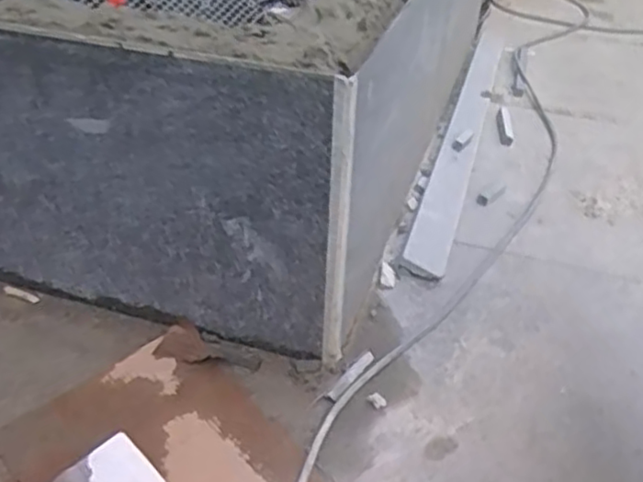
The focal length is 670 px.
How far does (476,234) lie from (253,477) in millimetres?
588

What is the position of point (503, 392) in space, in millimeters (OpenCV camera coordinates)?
(237, 196, 873)

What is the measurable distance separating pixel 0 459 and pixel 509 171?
1002 mm

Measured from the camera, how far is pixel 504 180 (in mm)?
1292

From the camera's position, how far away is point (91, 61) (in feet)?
2.457

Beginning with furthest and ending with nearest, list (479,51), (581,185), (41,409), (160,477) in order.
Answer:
(479,51), (581,185), (41,409), (160,477)

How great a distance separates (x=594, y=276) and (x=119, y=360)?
28.79 inches

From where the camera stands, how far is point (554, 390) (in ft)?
2.870

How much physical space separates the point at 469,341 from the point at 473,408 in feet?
0.393

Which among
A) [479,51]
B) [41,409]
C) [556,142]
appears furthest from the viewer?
[479,51]

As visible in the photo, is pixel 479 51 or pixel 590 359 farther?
pixel 479 51

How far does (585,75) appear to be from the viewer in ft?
5.949

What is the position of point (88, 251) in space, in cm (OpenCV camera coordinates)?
(-31.2, 1.4, 90.1)

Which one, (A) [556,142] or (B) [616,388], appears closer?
(B) [616,388]

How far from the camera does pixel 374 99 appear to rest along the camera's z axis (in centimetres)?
78.1

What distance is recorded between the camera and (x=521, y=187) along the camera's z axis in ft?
4.211

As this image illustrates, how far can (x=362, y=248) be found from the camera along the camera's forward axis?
1.047m

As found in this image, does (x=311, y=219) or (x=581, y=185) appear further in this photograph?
(x=581, y=185)

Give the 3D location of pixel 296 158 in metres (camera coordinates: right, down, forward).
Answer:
(-0.027, -0.089, 0.724)

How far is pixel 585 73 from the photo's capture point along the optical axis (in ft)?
6.000

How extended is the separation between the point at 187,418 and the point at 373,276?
1.216ft

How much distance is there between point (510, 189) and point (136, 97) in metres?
0.774

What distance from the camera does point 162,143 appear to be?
0.764 meters
